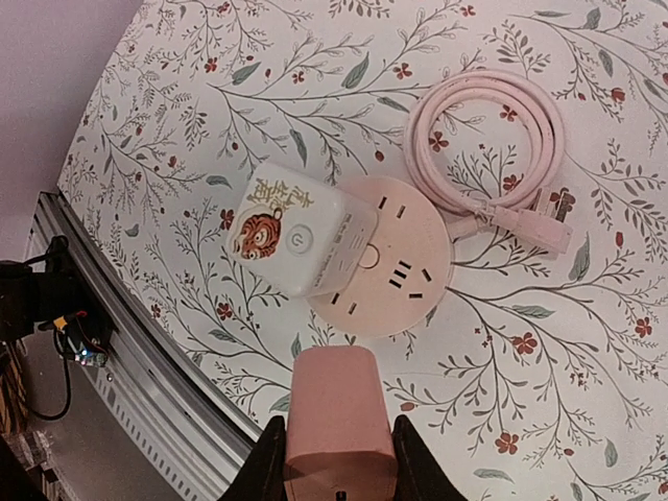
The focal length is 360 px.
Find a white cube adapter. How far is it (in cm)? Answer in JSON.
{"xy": [300, 232], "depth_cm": 16.3}
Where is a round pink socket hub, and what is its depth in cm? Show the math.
Pixel: (400, 281)
Opposite edges: (365, 336), (408, 185)
Size in the image = sqrt((408 - 365)**2 + (336 - 185)**2) = 157 px
True size ~ 9.6 cm
Depth = focal length * true size / size in the image = 360 * 9.6 / 157 = 22.0 cm
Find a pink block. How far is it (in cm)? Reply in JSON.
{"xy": [339, 458], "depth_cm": 7.0}
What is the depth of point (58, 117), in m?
0.41
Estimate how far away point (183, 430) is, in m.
0.31
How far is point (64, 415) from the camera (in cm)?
42.0
